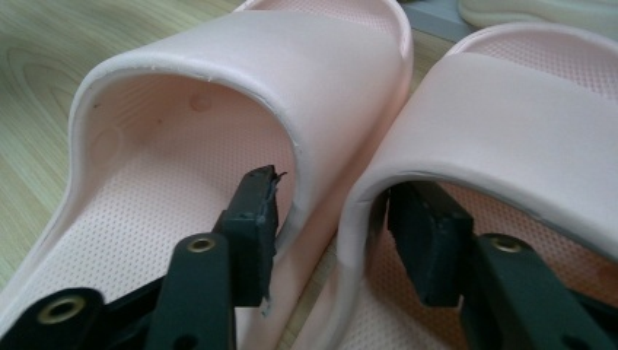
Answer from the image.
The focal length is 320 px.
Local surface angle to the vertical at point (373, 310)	90°
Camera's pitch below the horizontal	61°
